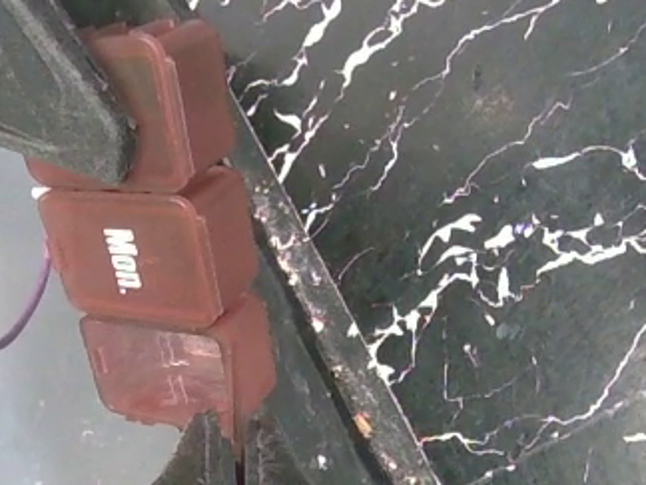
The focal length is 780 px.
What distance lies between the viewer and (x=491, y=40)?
1.208 ft

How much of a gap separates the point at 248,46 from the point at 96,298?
0.33 metres

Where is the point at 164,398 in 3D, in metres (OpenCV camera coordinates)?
(-0.034, 0.034, 0.165)

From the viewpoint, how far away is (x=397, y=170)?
0.39 m

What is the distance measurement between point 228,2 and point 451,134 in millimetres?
182

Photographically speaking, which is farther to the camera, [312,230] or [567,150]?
[312,230]

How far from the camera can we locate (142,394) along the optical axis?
0.17 meters

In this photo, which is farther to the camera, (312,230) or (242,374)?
(312,230)

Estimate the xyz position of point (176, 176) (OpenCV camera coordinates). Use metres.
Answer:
(-0.026, -0.012, 0.140)

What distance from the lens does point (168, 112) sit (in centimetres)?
13.5

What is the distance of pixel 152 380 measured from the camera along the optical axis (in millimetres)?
164

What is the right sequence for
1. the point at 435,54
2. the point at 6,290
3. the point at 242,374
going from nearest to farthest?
the point at 242,374, the point at 435,54, the point at 6,290

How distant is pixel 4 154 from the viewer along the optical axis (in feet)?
2.11

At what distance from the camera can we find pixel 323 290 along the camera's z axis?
0.42 meters

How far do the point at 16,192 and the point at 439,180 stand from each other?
1.296 ft

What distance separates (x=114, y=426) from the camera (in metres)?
0.53

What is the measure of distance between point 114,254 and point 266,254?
0.992 ft

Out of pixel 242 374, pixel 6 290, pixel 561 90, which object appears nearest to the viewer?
pixel 242 374

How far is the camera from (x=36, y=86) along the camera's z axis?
0.13 m

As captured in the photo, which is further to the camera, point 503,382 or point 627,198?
point 503,382

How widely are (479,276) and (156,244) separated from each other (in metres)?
0.24

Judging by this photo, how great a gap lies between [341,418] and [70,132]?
0.983ft

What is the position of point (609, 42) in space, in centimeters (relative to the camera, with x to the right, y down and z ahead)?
(11.4, -7.9, 33.5)
